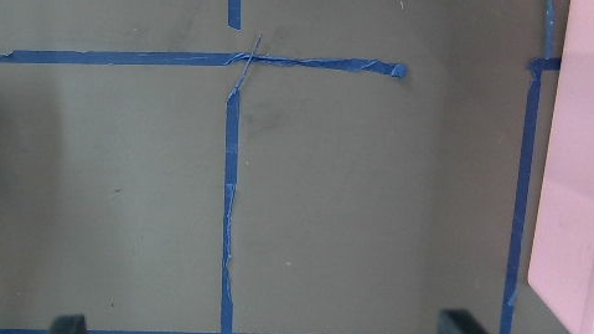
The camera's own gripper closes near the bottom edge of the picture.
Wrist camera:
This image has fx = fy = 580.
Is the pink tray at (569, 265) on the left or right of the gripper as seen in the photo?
Right
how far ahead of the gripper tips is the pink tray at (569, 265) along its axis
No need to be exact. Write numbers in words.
Ten inches
